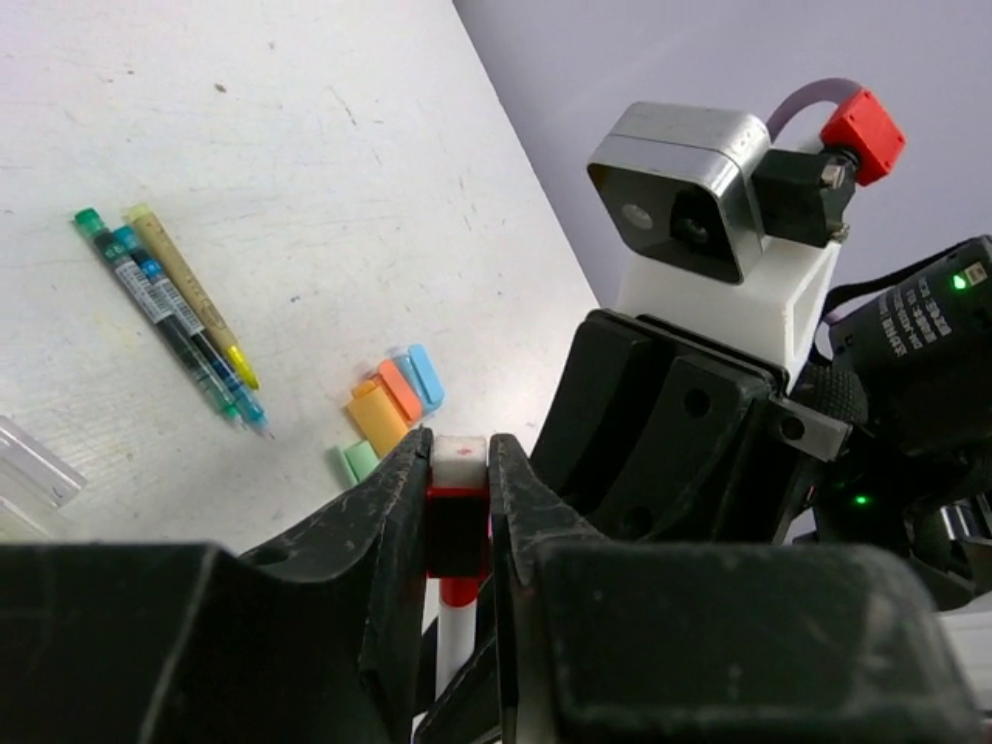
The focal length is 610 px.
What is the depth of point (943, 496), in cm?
21.8
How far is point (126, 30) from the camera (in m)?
0.331
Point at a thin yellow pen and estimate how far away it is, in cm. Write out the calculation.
Position in the image: (143, 217)
Edges: (135, 207), (254, 388)
Span in pixels = √((254 - 135)² + (388 - 207)²) = 217 px
True span ≈ 10.4 cm
Distance = focal length × true span / span in pixels = 610 × 10.4 / 217 = 29.2 cm
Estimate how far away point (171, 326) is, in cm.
28.8
